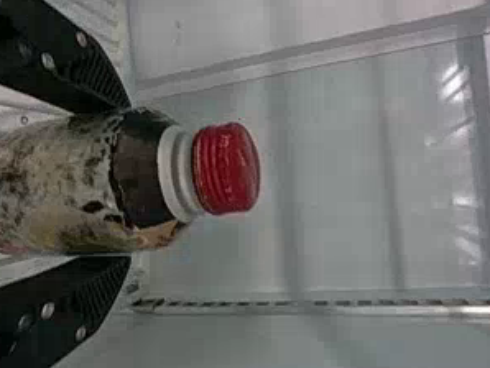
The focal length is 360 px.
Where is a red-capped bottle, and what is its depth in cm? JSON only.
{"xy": [51, 186], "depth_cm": 14.1}
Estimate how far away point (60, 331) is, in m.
0.121
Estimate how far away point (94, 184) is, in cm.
13.8
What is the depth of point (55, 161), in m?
0.144
